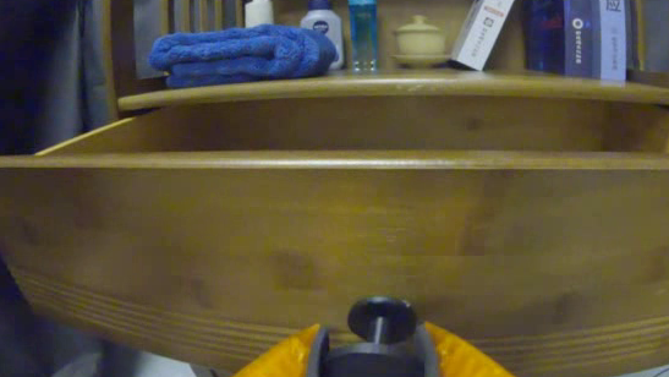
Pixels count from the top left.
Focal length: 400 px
Which of the surface at (527,182) and the surface at (242,265) is at the front, depth-wise?
a) the surface at (242,265) b) the surface at (527,182)
=> b
Which of the surface at (78,310) and the surface at (328,187) is at the front, depth-wise?
a) the surface at (328,187) b) the surface at (78,310)
=> a
Which of the surface at (426,120) and the surface at (400,165) is at the front, depth-wise?
a) the surface at (426,120) b) the surface at (400,165)
=> b
distance camera the surface at (388,283)
a) 14.9 cm b) 7.6 cm
=> a
Distance, the surface at (426,120) to the surface at (400,165)?
a) 29.9 cm b) 9.5 cm c) 5.3 cm d) 16.9 cm
=> a
